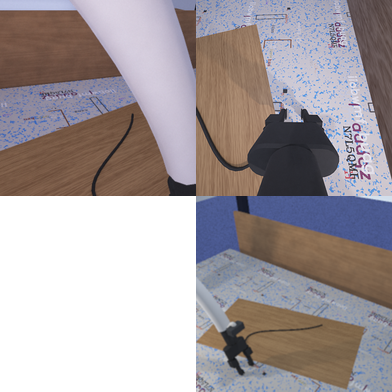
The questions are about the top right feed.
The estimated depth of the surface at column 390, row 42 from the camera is 9 inches.
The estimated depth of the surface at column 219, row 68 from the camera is 8 inches.
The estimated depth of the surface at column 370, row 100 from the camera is 7 inches.
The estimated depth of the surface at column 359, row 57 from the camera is 8 inches.
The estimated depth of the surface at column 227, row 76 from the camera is 8 inches.
